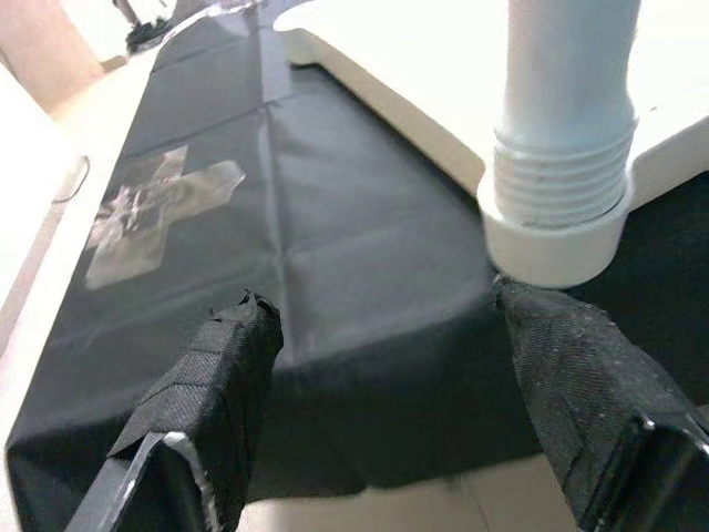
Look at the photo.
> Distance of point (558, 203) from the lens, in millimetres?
158 millimetres or so.
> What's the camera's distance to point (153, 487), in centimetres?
Roughly 5.9 centimetres from the viewpoint.
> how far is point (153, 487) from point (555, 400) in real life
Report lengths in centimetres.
Best guess: 6.6 centimetres.
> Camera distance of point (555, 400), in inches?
Estimated at 3.2 inches.
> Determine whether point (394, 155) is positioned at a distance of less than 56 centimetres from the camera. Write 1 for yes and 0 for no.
1
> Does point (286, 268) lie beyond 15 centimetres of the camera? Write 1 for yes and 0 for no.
1
